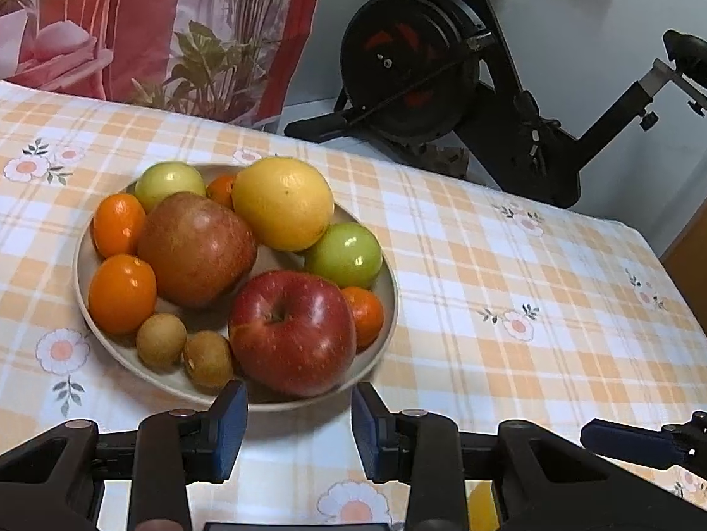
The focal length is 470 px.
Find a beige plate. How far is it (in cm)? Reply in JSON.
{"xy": [392, 289], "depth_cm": 29.7}
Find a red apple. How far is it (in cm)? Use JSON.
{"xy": [293, 333], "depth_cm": 21.3}
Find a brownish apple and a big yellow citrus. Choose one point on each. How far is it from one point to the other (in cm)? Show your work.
Brownish apple: pixel (198, 248), depth ≈ 23.4 cm
Big yellow citrus: pixel (283, 204), depth ≈ 26.4 cm
Offset across the image ≈ 5.0 cm
Depth offset = 26.4 - 23.4 = 3.0 cm
Straight-line distance = sqrt(offset across the image^2 + depth offset^2) = sqrt(5.0^2 + 3.0^2) = 5.8 cm
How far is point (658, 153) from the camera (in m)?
1.058
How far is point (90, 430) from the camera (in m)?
0.091
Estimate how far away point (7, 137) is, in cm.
34.8
